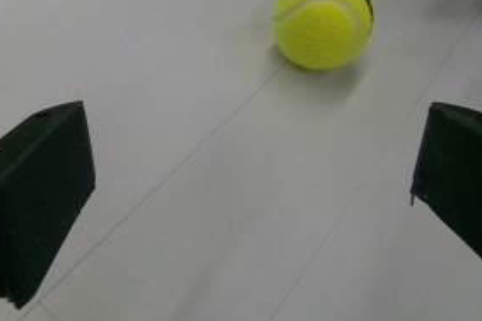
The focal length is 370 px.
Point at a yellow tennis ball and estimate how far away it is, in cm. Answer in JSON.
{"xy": [325, 2], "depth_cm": 22.2}
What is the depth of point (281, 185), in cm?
22.2
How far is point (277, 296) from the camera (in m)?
0.189
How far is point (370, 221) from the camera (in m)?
0.216
